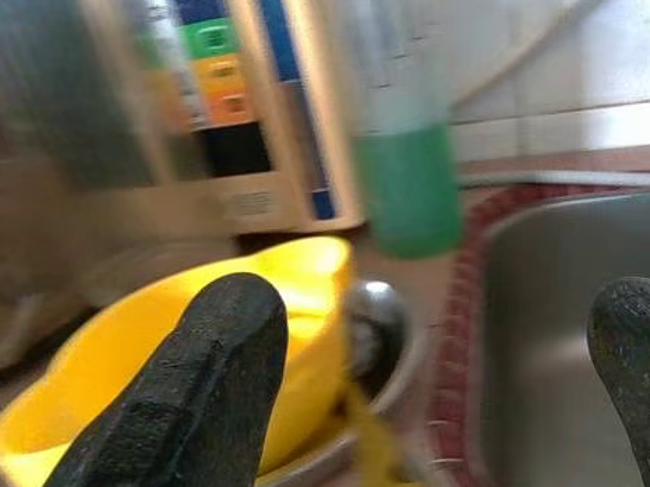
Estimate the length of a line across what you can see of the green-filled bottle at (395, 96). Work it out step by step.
Actual span ≈ 5.3 cm
Endpoints: (352, 102), (444, 91)
Span in the image = √((444 − 352)² + (102 − 91)²) = 93 px
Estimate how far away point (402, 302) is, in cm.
25.9
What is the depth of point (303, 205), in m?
0.356
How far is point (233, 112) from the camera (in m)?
0.332
